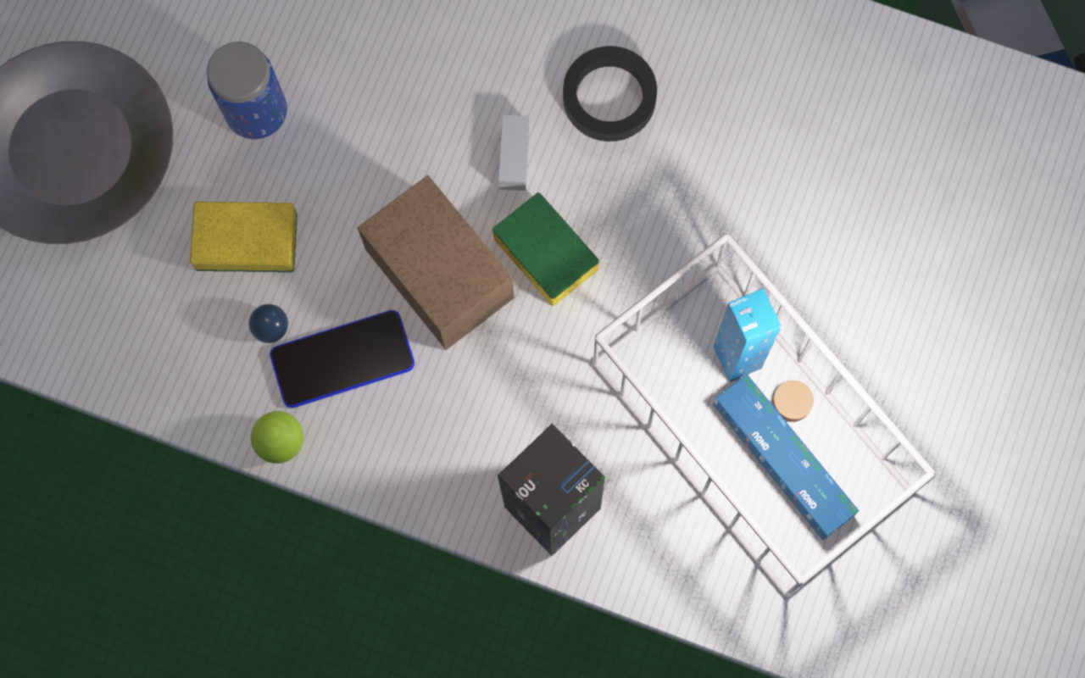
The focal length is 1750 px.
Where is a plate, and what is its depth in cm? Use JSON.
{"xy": [79, 141], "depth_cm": 199.7}
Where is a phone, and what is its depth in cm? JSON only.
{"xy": [342, 358], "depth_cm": 192.7}
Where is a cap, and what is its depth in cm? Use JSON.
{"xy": [793, 400], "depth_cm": 189.7}
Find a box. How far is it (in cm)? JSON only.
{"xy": [747, 335], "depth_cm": 174.3}
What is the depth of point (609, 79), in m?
2.011
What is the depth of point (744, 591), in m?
1.868
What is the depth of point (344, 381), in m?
1.921
